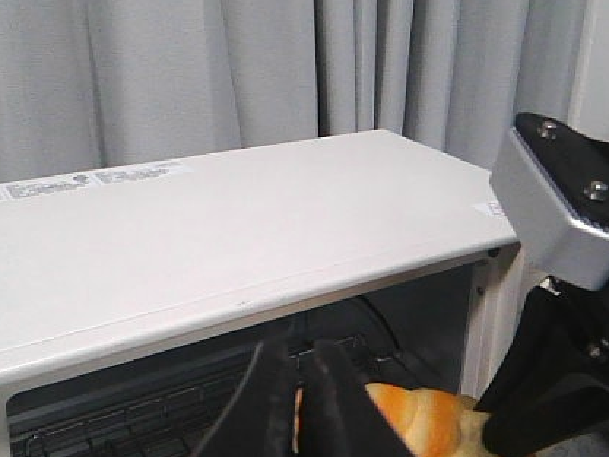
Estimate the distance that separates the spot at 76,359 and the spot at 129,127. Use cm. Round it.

40 cm.

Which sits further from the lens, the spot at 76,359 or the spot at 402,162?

The spot at 402,162.

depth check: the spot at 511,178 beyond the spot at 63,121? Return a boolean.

False

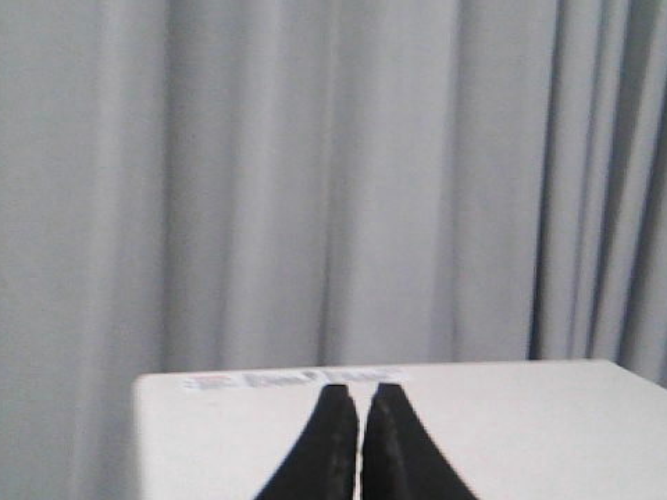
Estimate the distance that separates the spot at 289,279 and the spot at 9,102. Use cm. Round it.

26 cm.

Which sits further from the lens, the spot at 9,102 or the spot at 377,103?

The spot at 377,103.

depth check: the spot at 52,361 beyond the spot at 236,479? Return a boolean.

True

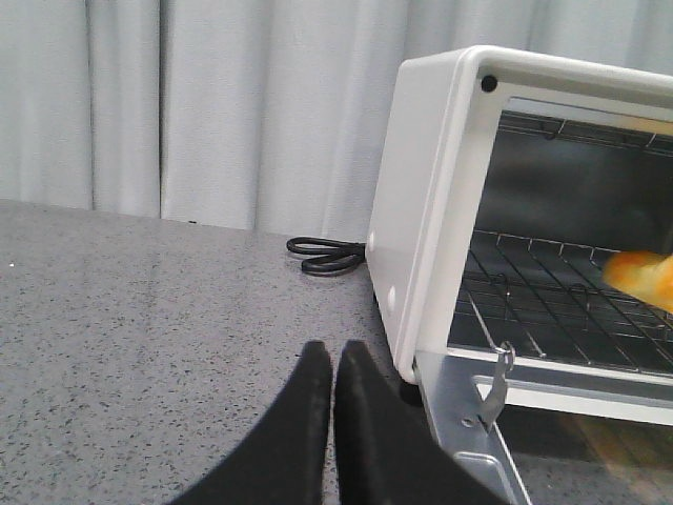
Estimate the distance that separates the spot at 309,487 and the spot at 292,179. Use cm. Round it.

55 cm.

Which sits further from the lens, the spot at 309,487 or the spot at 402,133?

The spot at 402,133.

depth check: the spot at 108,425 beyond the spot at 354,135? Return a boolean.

False

